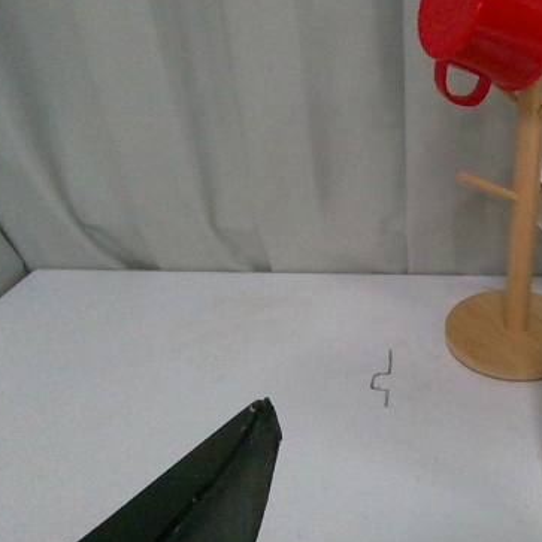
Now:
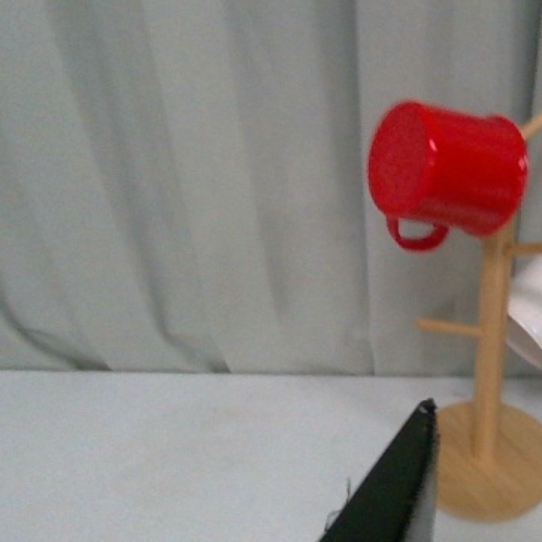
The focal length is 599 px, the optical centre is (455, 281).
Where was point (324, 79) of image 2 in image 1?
out of view
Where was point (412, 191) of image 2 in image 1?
[462, 29]
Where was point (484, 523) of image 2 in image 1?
[518, 384]
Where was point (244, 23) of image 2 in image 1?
out of view
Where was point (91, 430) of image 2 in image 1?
[148, 315]
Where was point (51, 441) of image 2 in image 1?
[112, 322]
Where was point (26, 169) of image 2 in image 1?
[94, 54]
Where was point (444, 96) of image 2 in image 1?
out of view
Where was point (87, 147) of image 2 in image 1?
[151, 30]
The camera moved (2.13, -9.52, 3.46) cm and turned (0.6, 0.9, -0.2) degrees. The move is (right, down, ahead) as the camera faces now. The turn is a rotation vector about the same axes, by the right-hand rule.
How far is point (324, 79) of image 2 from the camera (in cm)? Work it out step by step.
Match in image 1: out of view, so can't triangulate
Depth: about 41.4 cm
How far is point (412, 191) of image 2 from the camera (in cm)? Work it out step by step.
Match in image 1: (462, 29)
Lens distortion: small
With the camera's turn undone = (462, 29) rotated by (-0.6, -0.9, 0.2) degrees = (453, 36)
Parallax in y = 36 - 191 = -155 px
Pixels from centre = 36 - 281 = -245 px
Depth = (focal length * move down - pixels from centre * move ahead) / parallax = (599 * (-9.52) - (-245) * 3.46) / (-155) = (-5702.48 - (-847.7)) / (-155) = -4854.78 / (-155) = 31.3 cm
